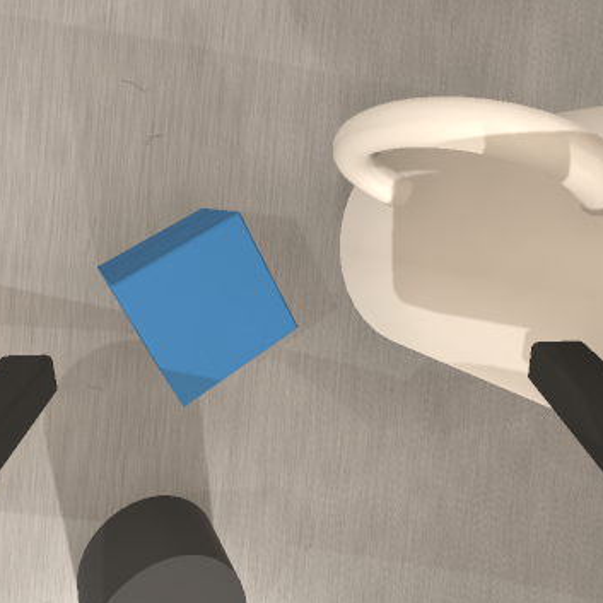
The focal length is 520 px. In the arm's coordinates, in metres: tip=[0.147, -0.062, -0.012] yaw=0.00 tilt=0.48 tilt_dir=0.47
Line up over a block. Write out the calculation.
Block: pixel (200, 299)
Going straight down, the gripper lands at: (234, 327)
Offset right in the picture ≈ -0.008 m
Offset up in the picture ≈ 0.008 m
Picture right, in the arm's axes = (cos(yaw), sin(yaw)) = (cos(0.00), sin(0.00)) = (1.000, 0.000)
Picture up, in the arm's axes = (-sin(yaw), cos(yaw)) = (0.000, 1.000)
Move = offset right × picture right + offset up × picture up = -0.008 × (1.000, 0.000) + 0.008 × (0.000, 1.000) = (-0.008, 0.008) m
Goal = tip + move = (0.147, -0.062) + (-0.008, 0.008) = (0.139, -0.054) m
Length of the move = √((-0.008)² + 0.008²) = 0.011 m
Lined up before the move (within 0.02 m)? 0.011 < 0.02, so yes
